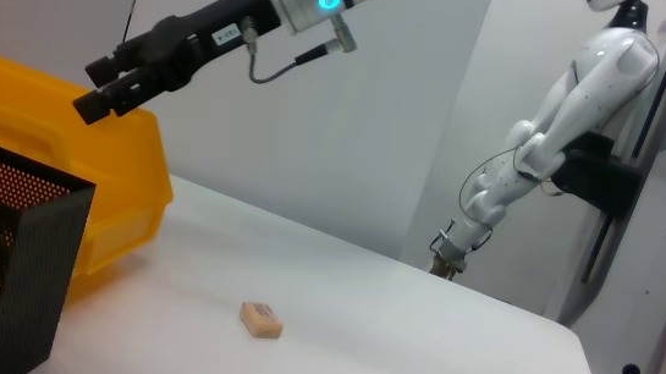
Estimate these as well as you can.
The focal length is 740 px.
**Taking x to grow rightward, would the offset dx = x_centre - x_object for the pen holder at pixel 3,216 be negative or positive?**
positive

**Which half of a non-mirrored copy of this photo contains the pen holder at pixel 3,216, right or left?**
left

